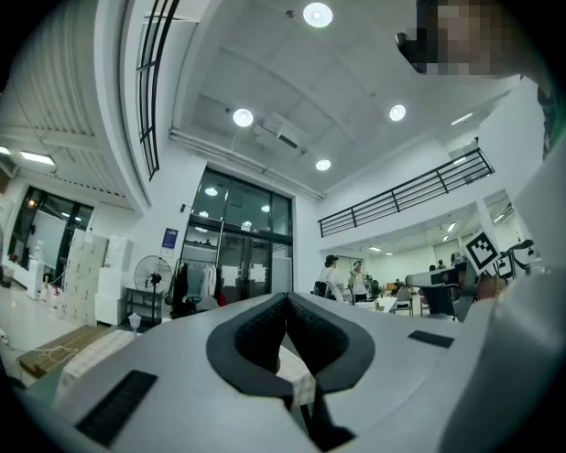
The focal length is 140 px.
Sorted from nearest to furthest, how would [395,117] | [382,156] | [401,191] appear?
[395,117] < [401,191] < [382,156]

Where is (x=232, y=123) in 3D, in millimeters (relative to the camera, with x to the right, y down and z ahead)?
(-1682, -3424, 3815)

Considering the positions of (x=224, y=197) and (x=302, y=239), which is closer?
(x=224, y=197)

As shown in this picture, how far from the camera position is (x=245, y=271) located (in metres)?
3.94

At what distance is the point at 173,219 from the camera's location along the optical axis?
9.483ft

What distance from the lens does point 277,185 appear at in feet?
17.27

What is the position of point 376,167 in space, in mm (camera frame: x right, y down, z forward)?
(3580, -2248, 4474)

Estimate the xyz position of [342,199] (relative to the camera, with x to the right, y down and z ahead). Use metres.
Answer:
(2.495, -1.110, 5.455)

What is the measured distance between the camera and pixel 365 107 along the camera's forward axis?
127.94 inches

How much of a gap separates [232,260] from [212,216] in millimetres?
1413

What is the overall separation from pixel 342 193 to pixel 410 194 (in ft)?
8.87

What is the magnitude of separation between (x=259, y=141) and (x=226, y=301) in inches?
193.53

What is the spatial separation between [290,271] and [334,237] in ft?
7.13

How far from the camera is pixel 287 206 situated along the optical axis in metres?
5.88

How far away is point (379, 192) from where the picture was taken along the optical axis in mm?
4220

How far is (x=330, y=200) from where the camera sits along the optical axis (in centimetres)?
602.8

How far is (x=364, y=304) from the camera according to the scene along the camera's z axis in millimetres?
1752

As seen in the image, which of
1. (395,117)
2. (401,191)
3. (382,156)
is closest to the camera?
(395,117)

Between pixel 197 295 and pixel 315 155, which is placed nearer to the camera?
pixel 197 295

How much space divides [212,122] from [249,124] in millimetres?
1584

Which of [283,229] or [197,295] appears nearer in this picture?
[197,295]

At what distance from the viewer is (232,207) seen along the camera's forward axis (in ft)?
14.21

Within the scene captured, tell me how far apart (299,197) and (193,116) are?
196.06 inches
